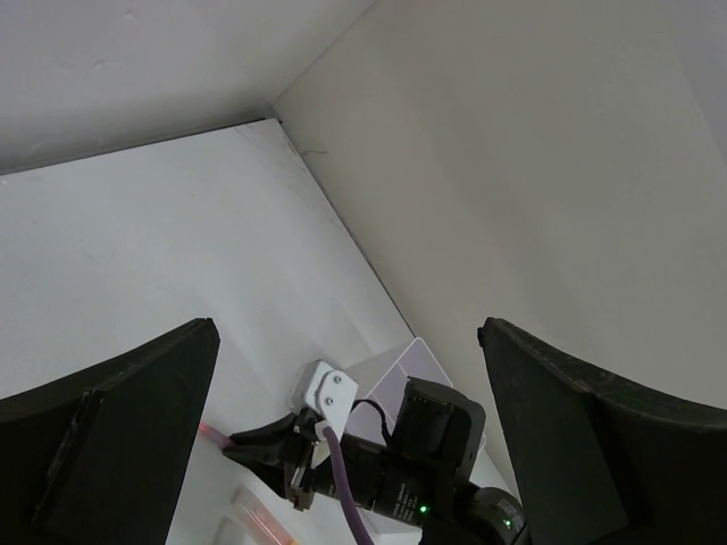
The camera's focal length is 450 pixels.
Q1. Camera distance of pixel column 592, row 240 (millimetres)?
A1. 709 millimetres

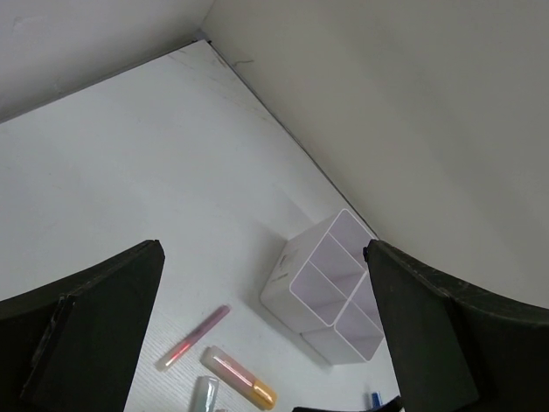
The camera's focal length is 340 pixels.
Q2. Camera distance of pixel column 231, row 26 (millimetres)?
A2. 712 millimetres

